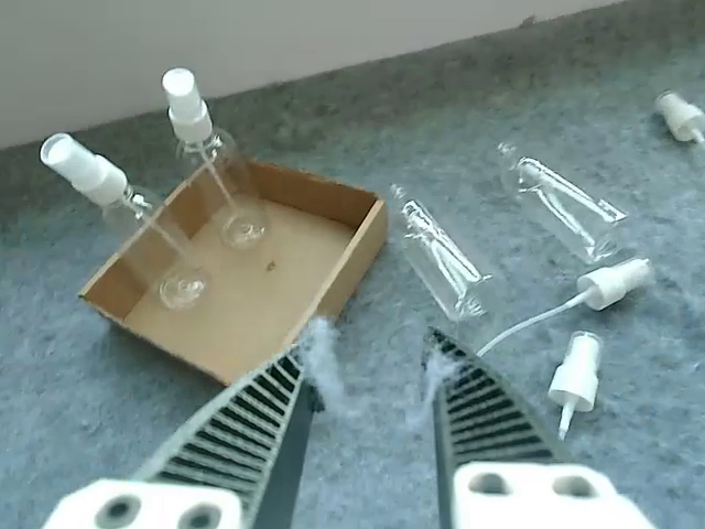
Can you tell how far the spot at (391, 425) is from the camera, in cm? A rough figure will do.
28 cm

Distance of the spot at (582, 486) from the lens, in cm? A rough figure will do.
8 cm

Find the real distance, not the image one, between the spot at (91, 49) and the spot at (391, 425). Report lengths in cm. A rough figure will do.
41 cm

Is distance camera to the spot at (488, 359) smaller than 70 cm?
yes

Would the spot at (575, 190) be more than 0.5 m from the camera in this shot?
no

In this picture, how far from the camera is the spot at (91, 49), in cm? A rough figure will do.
44 cm

